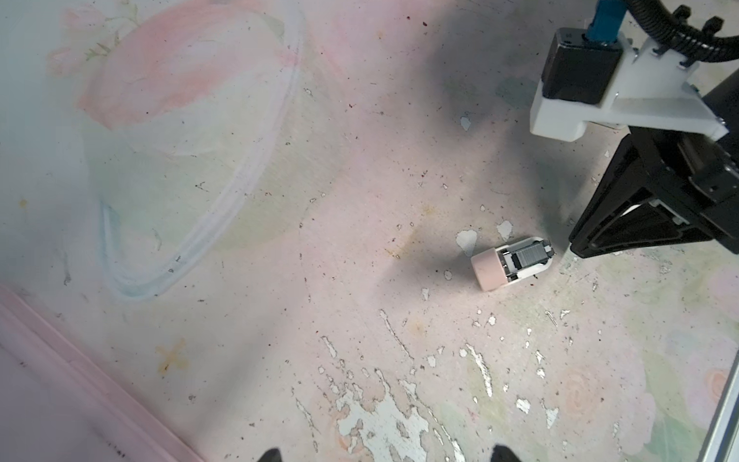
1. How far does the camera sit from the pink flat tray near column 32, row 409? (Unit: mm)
183 mm
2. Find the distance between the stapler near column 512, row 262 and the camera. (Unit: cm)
24 cm
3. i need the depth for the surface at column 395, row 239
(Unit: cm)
26 cm
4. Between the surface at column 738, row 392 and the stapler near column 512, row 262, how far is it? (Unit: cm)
23 cm
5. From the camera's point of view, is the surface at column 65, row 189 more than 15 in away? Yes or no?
no
